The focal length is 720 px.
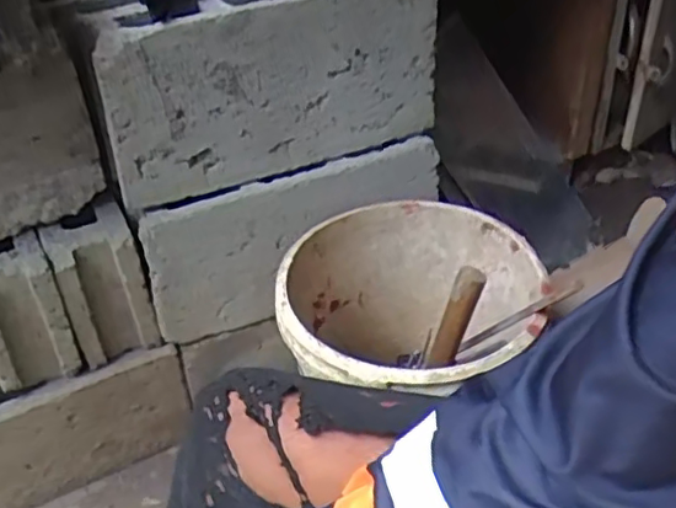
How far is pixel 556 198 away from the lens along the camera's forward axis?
1.644 meters

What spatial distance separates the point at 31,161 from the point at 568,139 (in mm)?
1127

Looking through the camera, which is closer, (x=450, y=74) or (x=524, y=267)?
(x=524, y=267)

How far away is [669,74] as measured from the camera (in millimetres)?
1457

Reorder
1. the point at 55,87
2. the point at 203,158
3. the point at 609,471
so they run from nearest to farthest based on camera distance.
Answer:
the point at 609,471 < the point at 55,87 < the point at 203,158

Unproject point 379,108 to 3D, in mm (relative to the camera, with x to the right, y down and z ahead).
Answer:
(52, -183, 918)

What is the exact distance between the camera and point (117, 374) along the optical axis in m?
0.915

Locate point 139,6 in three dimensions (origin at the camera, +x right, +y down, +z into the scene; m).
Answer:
(-0.212, -0.263, 0.772)

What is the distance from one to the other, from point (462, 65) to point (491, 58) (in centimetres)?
6.3

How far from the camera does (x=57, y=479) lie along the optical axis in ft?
3.154

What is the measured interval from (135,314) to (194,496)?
0.475 metres

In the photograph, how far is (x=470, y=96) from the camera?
1387 mm

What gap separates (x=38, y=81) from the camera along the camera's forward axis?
71.1 centimetres

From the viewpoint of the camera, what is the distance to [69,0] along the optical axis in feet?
2.718

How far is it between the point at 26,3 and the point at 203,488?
44.5cm

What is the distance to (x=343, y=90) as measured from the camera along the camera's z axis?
87.8 centimetres

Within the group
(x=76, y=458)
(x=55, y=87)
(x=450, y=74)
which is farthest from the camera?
(x=450, y=74)

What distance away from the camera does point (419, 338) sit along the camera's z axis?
3.414 ft

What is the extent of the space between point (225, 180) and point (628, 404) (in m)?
0.650

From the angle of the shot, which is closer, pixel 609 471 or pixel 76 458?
pixel 609 471

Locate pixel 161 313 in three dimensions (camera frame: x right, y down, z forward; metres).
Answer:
(-0.219, 0.074, 0.883)

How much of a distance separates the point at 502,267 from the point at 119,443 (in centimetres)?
57.2

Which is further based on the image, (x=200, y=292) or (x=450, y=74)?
(x=450, y=74)
